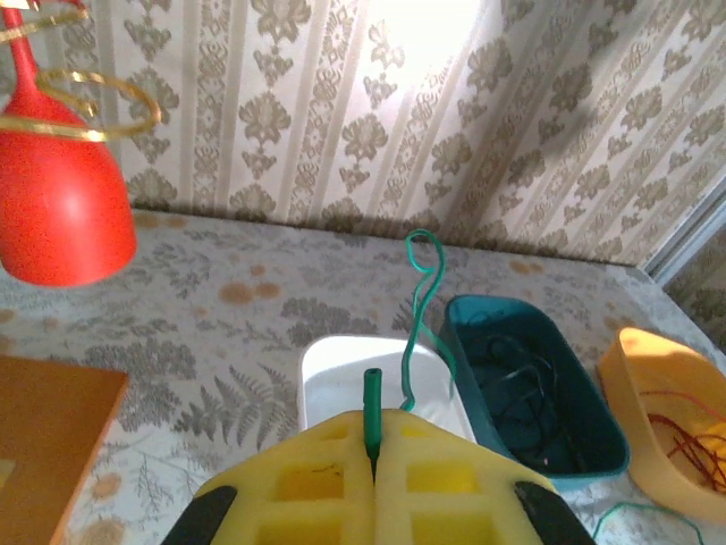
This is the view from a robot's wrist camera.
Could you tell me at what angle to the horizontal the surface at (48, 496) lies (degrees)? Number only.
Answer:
1
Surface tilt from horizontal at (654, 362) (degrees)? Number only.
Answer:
80
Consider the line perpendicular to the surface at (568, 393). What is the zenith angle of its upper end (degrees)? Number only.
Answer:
81
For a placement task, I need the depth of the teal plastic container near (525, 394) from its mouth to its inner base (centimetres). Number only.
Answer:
6
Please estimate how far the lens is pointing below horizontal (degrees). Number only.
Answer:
38
